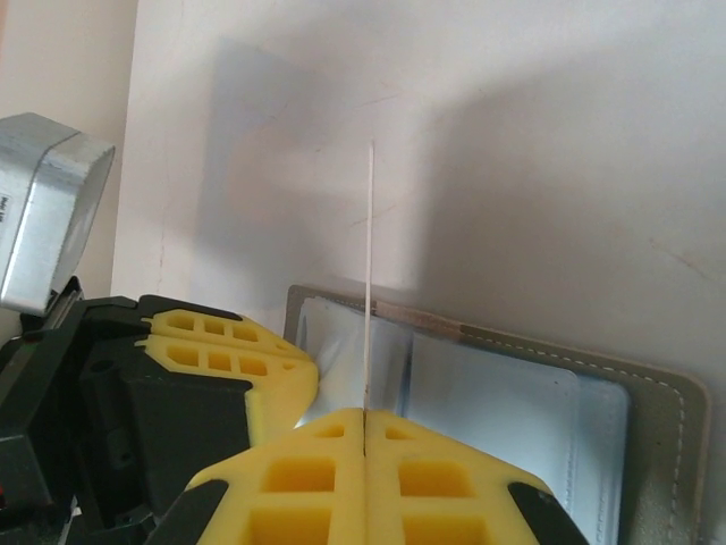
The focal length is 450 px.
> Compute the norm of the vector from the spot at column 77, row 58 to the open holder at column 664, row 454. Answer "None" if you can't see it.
Roughly 0.667 m.
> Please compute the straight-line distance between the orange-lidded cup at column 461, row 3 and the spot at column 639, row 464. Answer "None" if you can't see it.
None
